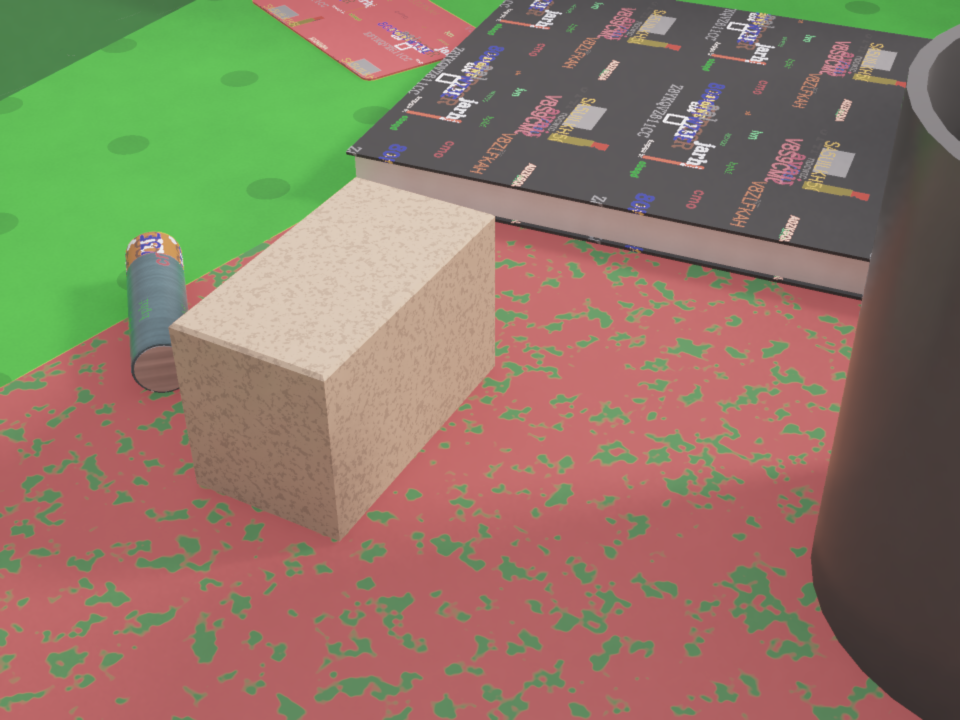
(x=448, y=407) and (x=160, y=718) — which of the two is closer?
(x=160, y=718)

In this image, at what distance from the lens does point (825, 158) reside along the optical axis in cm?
36.9

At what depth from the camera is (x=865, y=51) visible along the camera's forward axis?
426 mm

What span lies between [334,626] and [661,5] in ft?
0.931

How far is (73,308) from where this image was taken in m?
0.336

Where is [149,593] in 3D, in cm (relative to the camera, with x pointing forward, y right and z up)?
(25.8, -6.4, -4.5)

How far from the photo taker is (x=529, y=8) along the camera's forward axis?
0.456 m

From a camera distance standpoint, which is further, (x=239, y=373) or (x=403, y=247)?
(x=403, y=247)

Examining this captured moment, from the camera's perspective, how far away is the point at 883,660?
0.235 m

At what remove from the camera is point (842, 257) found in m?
0.333

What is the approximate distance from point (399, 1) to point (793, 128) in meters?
0.176

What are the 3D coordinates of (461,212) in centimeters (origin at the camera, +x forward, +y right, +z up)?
(28.9, -0.4, 3.2)

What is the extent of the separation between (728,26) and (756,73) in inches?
1.44

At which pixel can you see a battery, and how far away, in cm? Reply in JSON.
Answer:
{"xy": [154, 308], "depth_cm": 31.0}

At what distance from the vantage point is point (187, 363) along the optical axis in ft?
0.853

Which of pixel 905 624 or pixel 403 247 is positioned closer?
pixel 905 624

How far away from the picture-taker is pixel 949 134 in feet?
0.624

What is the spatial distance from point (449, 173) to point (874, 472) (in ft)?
0.574
